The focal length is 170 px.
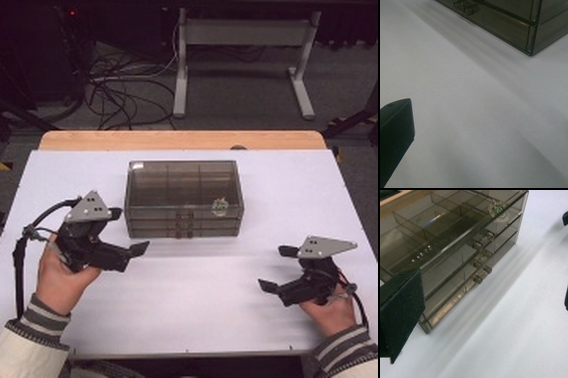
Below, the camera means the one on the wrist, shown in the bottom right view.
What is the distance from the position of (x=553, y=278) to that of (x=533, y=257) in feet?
0.19

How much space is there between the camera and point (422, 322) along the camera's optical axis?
0.685 ft

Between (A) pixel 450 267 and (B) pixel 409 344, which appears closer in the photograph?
(A) pixel 450 267

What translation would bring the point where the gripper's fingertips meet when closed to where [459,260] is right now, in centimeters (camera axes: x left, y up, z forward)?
(3.3, 3.1, 9.4)

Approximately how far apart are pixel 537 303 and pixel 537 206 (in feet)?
0.95

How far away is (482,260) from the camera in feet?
0.83

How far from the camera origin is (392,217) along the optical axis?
243mm

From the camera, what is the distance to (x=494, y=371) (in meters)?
0.21

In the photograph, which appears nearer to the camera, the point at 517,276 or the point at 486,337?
the point at 486,337

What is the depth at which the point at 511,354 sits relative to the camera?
0.22 meters

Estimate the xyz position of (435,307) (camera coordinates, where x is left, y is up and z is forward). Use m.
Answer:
(0.048, -0.030, 0.215)

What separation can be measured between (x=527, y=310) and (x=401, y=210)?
0.24 meters

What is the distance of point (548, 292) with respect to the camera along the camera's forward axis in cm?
27.2

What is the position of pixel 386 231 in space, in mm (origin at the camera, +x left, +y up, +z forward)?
(123, 74, 245)

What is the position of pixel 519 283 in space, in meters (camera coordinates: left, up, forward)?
(-0.076, 0.001, 0.283)

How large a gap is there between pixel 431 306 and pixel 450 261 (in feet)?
0.19

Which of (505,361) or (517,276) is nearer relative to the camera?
(505,361)

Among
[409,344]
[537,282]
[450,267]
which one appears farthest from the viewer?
[537,282]

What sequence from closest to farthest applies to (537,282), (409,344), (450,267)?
(450,267), (409,344), (537,282)

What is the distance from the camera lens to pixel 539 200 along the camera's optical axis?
1.450ft

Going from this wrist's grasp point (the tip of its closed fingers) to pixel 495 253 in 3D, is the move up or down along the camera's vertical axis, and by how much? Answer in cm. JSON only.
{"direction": "up", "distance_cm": 5.2}

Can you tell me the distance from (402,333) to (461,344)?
0.16m

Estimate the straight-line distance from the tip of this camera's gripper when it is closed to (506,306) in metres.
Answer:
0.16

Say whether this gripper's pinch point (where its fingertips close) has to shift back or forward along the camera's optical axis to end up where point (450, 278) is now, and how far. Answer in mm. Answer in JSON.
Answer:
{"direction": "forward", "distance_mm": 99}

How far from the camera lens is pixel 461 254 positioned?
20.2 centimetres

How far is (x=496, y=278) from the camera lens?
29.0cm

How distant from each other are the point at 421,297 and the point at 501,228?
0.638ft
